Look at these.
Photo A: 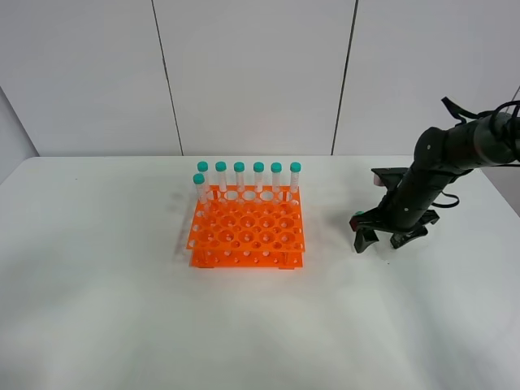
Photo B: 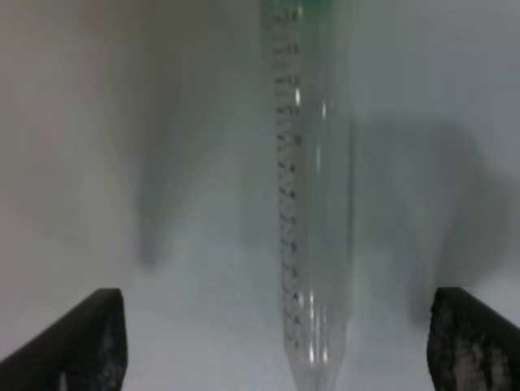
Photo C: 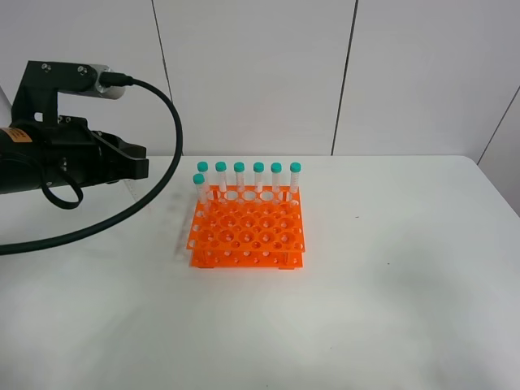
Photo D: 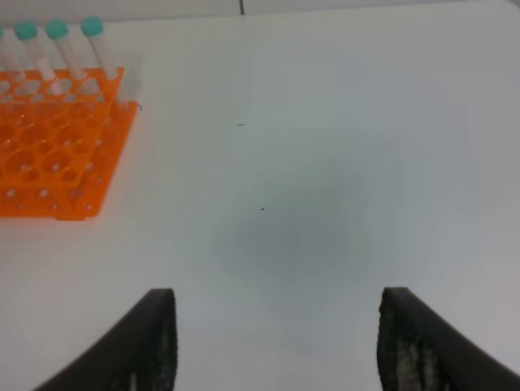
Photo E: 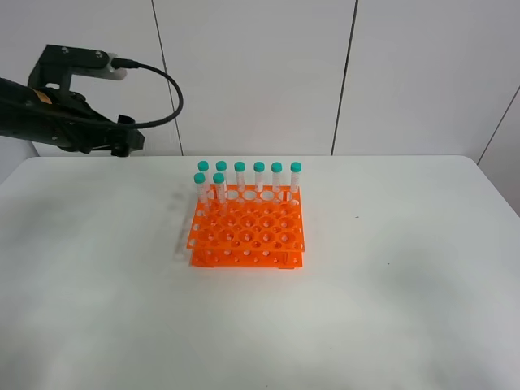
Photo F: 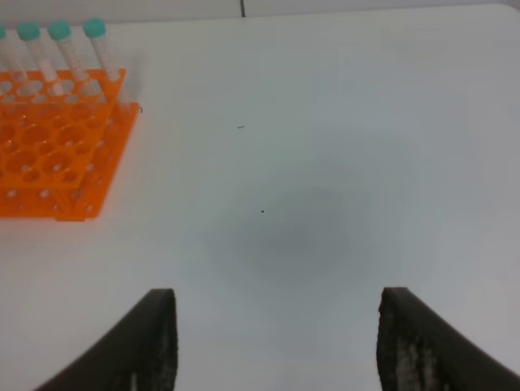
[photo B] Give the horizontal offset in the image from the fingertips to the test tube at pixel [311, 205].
1.1 centimetres to the right.
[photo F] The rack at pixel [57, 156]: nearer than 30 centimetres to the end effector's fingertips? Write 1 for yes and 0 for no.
0
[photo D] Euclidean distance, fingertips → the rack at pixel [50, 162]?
39.6 centimetres.
